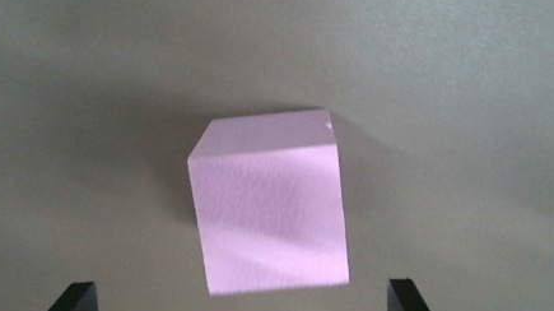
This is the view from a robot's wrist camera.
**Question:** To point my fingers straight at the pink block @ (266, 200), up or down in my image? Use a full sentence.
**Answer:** To be aimed dead at the pink block @ (266, 200), I should move in my camera view up.

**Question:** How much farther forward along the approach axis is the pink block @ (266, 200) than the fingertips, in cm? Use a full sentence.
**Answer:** Projected onto the approach axis, the distance from the fingertips to the pink block @ (266, 200) comes to 2.7 centimeters.

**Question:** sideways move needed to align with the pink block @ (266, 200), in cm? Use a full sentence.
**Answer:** For the fingers to line up with the pink block @ (266, 200), the hand should shift 0.7 centimeters right.

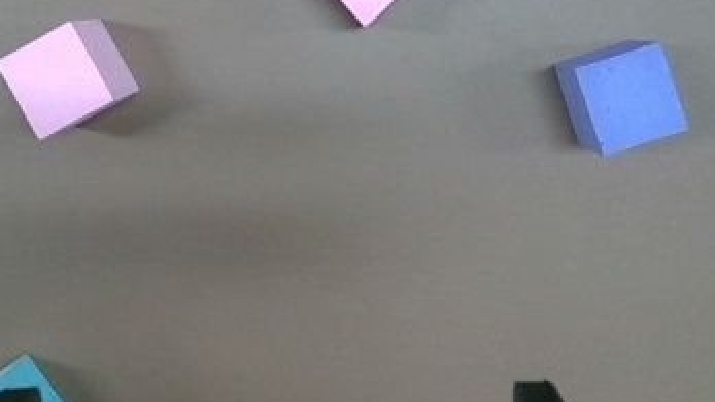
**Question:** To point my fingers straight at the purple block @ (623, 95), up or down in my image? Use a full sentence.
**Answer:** To be aimed dead at the purple block @ (623, 95), I should move in my camera view up.

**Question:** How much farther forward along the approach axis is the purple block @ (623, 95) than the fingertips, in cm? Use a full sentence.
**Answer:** Projected onto the approach axis, the distance from the fingertips to the purple block @ (623, 95) comes to 35.2 centimeters.

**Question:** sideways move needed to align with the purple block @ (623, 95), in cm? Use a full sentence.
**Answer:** For the fingers to line up with the purple block @ (623, 95), the hand should shift 20.0 centimeters right.

